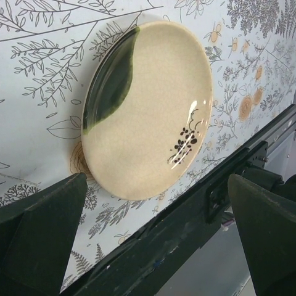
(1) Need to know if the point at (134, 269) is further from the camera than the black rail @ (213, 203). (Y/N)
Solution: N
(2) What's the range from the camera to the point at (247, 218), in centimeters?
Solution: That's 11.6 cm.
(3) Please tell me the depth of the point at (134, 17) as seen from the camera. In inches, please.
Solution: The camera is 7.1 in from the point at (134, 17).
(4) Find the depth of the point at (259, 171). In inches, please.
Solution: Estimated at 15.4 in.
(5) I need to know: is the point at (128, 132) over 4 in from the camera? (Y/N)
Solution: Y
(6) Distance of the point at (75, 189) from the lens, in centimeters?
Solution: It's roughly 13.2 cm from the lens.
